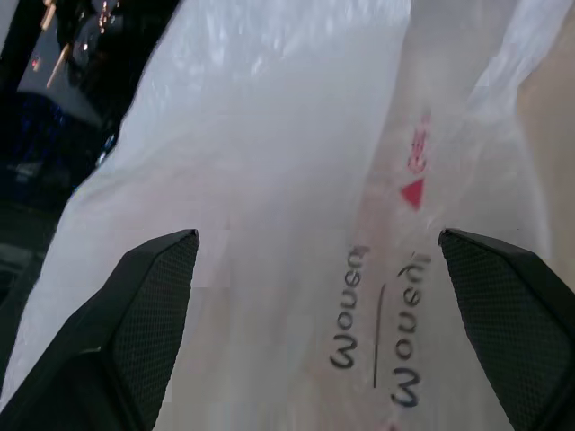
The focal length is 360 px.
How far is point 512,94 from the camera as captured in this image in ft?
0.510

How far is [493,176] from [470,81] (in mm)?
54

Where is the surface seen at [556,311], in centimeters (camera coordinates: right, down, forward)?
(4.9, 1.7, 6.3)

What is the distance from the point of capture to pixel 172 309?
0.081m

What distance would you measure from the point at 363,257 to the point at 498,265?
8.4 centimetres

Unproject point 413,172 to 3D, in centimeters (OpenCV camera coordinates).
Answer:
(6.0, -2.1, 16.8)

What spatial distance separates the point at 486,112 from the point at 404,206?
5.7 cm

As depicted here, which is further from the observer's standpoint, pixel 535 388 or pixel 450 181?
pixel 450 181

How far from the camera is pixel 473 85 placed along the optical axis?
168 mm

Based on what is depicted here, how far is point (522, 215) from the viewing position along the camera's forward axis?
0.437ft

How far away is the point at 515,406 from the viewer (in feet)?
0.237

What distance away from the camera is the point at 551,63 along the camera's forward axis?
150mm

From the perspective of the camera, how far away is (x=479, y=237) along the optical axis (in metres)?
0.094

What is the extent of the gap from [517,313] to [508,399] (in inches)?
0.77

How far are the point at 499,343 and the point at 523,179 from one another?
89 mm

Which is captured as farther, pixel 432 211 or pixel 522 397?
pixel 432 211

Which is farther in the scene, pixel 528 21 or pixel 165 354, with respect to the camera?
pixel 528 21

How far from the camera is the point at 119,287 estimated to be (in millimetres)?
68

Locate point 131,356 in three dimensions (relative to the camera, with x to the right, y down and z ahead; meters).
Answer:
(-0.028, 0.025, 0.063)

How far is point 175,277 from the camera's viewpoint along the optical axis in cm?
8.5

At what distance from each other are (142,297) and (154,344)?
0.011 m
